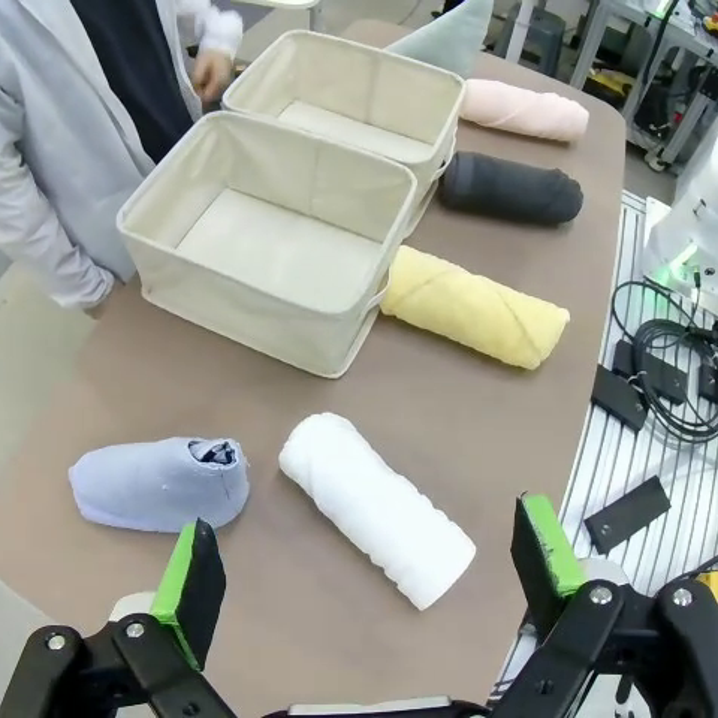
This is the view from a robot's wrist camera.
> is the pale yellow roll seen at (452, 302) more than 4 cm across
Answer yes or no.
yes
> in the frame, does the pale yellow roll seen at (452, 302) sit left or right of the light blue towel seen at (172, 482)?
right
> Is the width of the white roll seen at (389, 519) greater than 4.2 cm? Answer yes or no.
yes
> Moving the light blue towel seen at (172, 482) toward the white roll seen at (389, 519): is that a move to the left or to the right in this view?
right
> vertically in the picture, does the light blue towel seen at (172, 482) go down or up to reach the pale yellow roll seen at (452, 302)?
up
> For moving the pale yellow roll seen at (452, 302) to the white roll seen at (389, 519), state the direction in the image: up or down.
down
